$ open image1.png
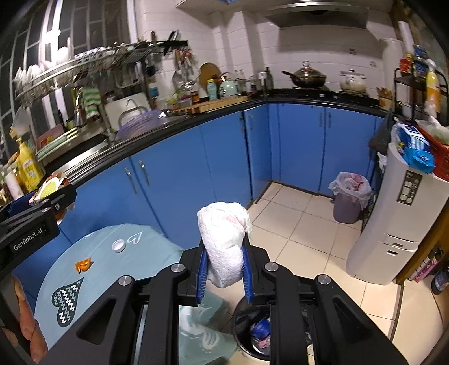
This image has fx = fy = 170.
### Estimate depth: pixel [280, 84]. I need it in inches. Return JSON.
{"answer_in": 59.9}

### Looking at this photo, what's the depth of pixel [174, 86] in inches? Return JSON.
{"answer_in": 44.3}

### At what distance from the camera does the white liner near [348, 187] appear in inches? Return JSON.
{"answer_in": 36.0}

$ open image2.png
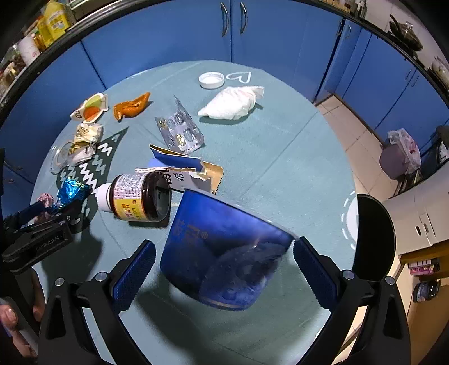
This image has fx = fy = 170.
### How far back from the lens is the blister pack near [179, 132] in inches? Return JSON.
{"answer_in": 7.6}

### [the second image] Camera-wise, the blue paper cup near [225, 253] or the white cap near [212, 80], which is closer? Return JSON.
{"answer": "blue paper cup"}

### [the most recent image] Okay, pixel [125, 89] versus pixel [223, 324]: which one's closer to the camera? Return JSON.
{"answer": "pixel [223, 324]"}

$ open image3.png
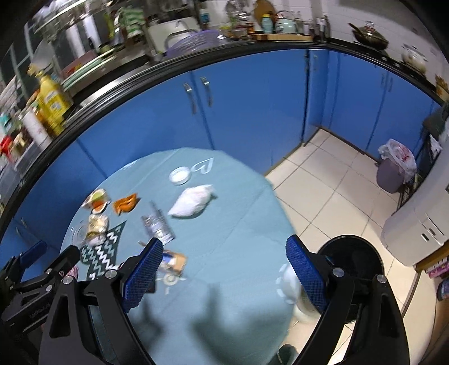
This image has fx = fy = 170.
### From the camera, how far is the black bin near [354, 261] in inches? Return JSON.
{"answer_in": 14.6}

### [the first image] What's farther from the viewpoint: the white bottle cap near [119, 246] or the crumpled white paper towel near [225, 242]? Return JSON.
{"answer": "white bottle cap"}

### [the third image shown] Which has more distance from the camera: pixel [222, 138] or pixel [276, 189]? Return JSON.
{"answer": "pixel [276, 189]"}

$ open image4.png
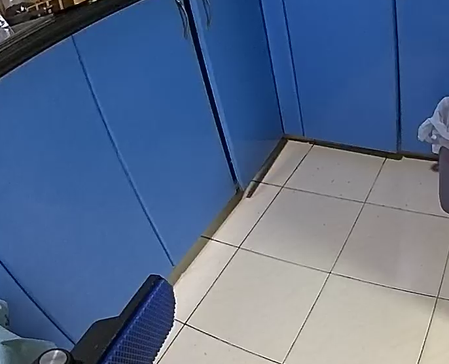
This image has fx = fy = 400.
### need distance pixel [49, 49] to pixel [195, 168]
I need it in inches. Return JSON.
{"answer_in": 22.1}

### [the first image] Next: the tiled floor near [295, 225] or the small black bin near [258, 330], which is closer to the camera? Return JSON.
{"answer": "small black bin"}

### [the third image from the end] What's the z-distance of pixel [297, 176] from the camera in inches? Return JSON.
{"answer_in": 6.7}

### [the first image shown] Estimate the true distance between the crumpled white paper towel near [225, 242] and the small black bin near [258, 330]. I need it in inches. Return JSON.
{"answer_in": 20.7}

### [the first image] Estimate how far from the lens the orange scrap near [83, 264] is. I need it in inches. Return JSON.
{"answer_in": 12.6}

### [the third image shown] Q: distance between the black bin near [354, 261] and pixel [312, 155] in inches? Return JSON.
{"answer_in": 36.4}

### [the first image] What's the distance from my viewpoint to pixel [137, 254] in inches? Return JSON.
{"answer_in": 14.1}

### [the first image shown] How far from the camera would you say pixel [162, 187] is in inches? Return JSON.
{"answer_in": 27.9}

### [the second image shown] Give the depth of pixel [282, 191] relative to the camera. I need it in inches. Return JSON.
{"answer_in": 6.5}

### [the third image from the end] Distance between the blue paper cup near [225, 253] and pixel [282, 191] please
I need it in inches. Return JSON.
{"answer_in": 4.3}

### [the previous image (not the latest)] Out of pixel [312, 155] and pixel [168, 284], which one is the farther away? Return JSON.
{"answer": "pixel [312, 155]"}

